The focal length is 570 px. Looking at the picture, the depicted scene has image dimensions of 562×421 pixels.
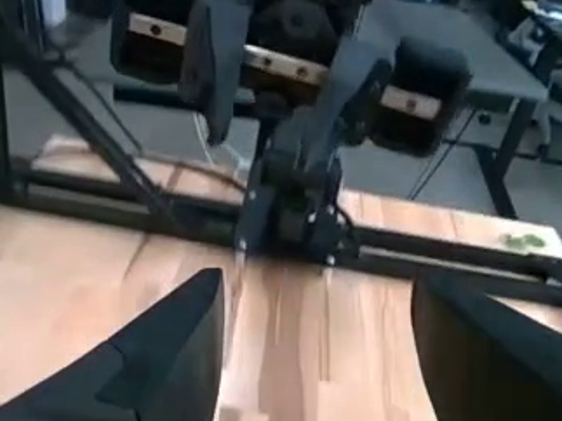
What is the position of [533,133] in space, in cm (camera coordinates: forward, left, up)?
(342.2, -152.5, 47.0)

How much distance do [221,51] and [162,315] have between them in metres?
0.210

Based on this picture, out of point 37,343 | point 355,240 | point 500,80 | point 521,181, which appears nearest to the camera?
point 37,343

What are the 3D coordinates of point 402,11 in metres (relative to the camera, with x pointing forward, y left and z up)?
(1.269, -0.275, 0.451)

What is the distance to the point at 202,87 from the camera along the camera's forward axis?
10.87 inches

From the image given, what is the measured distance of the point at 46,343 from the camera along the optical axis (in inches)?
20.98

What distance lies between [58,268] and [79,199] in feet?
0.384

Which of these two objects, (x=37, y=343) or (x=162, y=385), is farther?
(x=37, y=343)

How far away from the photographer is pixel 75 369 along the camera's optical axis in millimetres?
66

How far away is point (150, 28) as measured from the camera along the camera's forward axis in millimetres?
303

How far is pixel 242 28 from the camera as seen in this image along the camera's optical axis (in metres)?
0.278

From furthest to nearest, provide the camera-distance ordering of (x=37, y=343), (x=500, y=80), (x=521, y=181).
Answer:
(x=521, y=181)
(x=500, y=80)
(x=37, y=343)

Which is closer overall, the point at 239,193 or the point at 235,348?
the point at 235,348

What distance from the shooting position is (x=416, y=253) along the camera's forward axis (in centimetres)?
73.4

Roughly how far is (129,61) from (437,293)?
269mm

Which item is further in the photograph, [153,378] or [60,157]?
[60,157]

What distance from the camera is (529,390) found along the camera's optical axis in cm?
6.7

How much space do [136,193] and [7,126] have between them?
0.169m

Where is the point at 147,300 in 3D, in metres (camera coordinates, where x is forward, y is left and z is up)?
(0.603, 0.143, -0.095)

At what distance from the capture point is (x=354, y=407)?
1.758 ft

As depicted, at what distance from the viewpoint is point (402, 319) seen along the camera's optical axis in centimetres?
64.8

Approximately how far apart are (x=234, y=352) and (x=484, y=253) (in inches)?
14.84

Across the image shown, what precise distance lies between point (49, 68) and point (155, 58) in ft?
1.134
